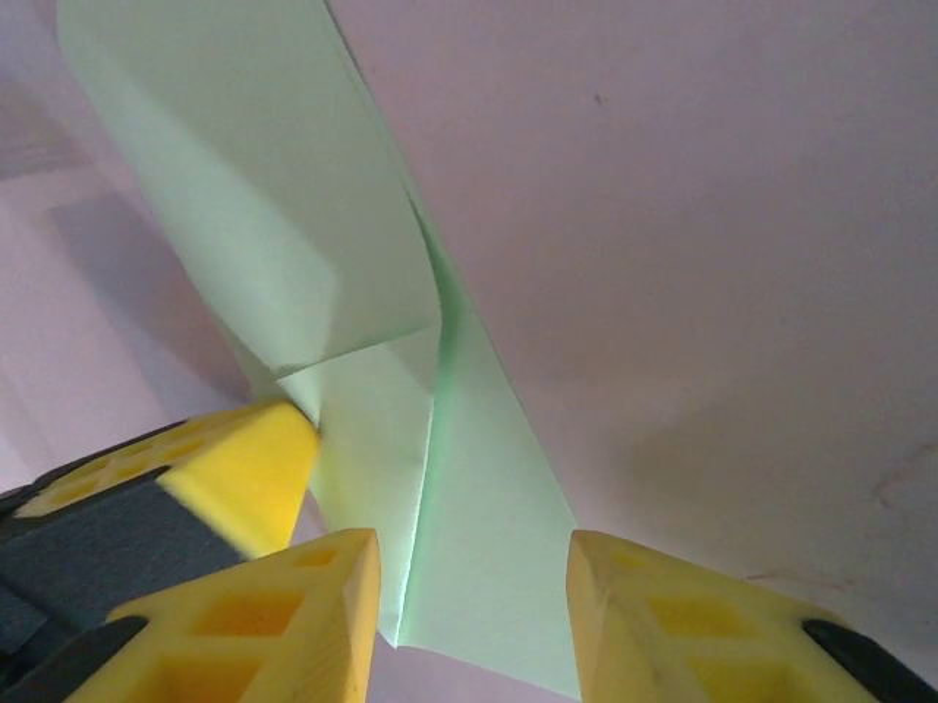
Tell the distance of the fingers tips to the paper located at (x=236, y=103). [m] 0.099 m
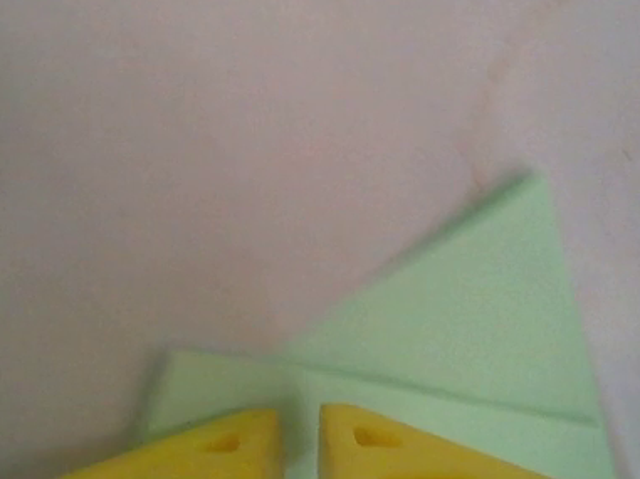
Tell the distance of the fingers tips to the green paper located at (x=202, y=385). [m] 0.016 m
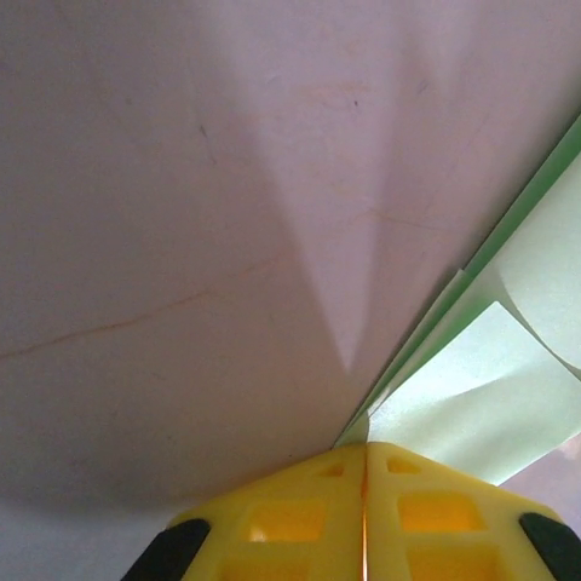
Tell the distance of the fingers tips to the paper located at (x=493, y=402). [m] 0.031 m
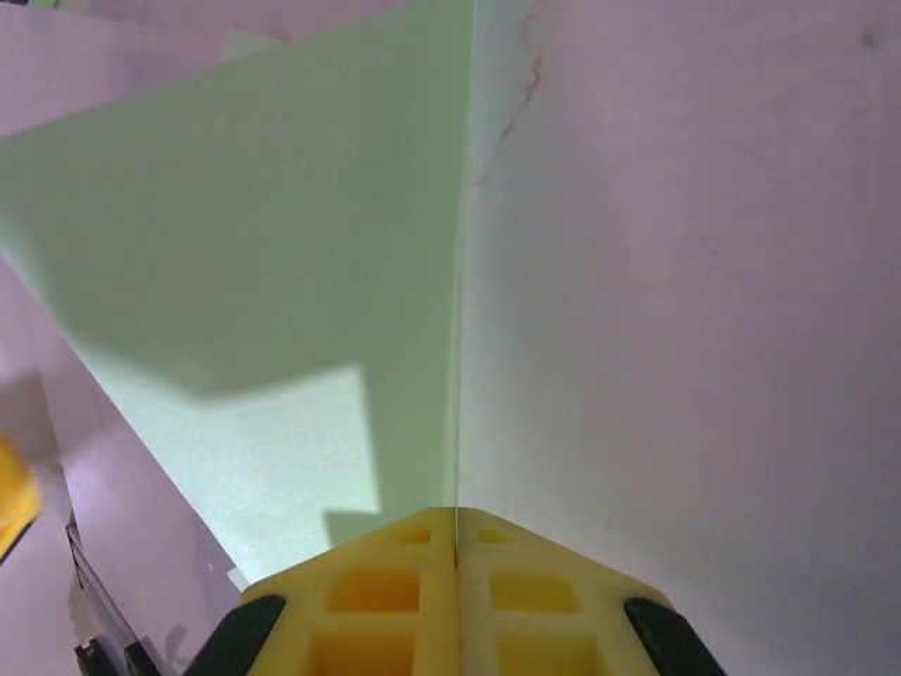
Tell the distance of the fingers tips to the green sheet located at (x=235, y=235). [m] 0.089 m
